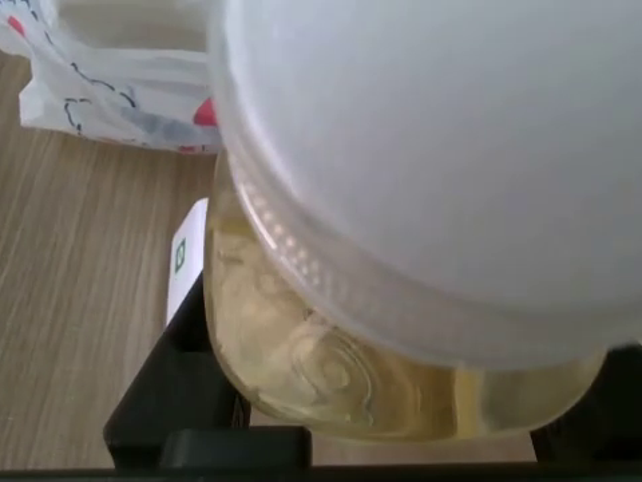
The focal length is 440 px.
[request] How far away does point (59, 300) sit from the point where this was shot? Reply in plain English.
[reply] Seen from the camera, point (59, 300) lies at a depth of 21.7 cm.
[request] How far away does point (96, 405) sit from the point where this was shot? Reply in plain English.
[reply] Seen from the camera, point (96, 405) lies at a depth of 20.1 cm.
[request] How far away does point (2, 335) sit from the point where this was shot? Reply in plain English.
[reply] Seen from the camera, point (2, 335) lies at a depth of 19.8 cm.
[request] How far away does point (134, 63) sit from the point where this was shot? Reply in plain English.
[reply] Seen from the camera, point (134, 63) lies at a depth of 25.6 cm.
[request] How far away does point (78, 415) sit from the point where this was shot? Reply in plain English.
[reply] Seen from the camera, point (78, 415) lies at a depth of 19.6 cm.
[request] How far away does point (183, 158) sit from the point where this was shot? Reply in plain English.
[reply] Seen from the camera, point (183, 158) lies at a depth of 30.2 cm.
